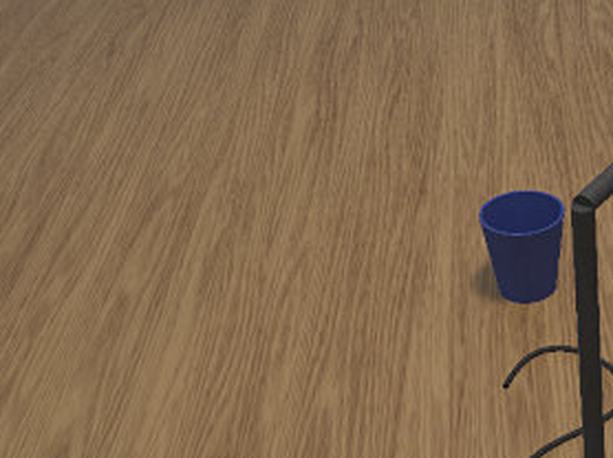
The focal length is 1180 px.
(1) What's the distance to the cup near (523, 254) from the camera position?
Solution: Its depth is about 1096 millimetres.
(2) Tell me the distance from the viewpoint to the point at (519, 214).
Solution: About 1157 millimetres.
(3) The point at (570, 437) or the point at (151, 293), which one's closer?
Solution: The point at (570, 437).
